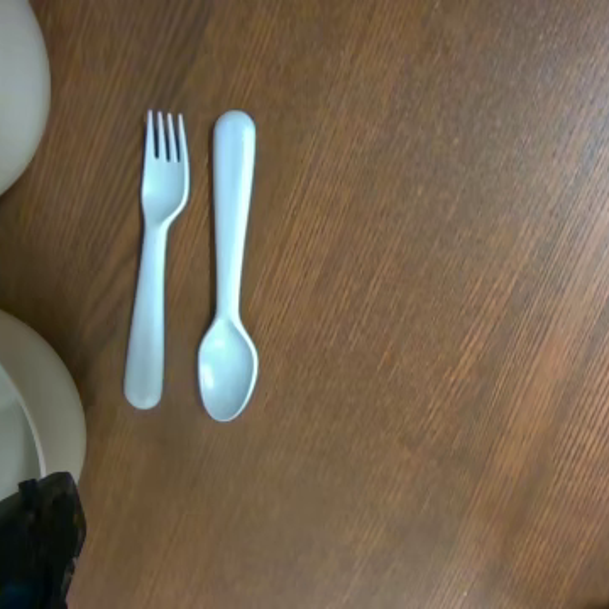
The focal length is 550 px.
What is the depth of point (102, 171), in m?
0.297
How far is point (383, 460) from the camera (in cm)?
30.2
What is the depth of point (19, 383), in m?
0.251
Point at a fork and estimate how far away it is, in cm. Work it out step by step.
Pixel: (164, 193)
Opposite edges: (145, 409), (171, 115)
Size in the image = √((171 − 145)² + (409 − 115)²) = 295 px
True size ≈ 16.1 cm
Depth = focal length × true size ÷ size in the image = 550 × 16.1 ÷ 295 = 30.0 cm
